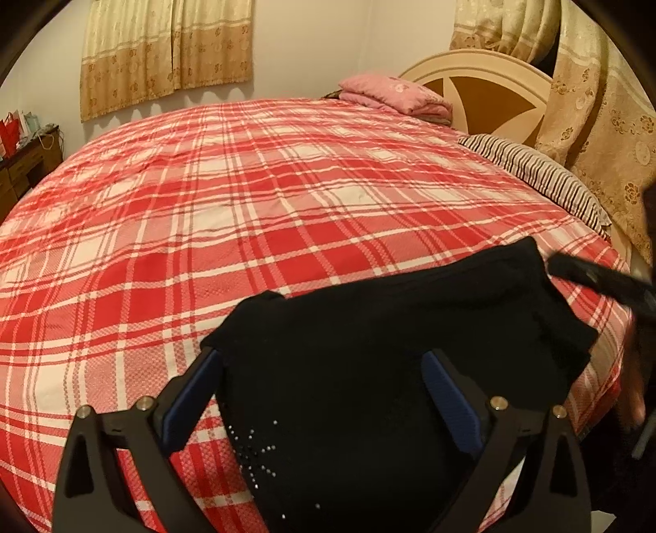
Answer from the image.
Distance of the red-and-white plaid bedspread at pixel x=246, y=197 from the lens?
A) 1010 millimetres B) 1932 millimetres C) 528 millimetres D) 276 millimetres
D
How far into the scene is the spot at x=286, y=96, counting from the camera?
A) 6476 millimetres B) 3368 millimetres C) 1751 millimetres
C
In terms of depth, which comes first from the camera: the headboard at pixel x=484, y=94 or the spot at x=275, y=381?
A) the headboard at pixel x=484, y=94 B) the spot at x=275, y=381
B
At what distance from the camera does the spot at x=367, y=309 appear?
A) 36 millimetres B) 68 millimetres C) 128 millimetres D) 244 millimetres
C
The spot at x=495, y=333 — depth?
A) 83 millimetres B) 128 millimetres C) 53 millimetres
B
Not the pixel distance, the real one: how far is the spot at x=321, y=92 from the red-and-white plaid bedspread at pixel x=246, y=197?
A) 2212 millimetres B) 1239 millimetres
A
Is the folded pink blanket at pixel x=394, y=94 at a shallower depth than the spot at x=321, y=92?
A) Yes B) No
A
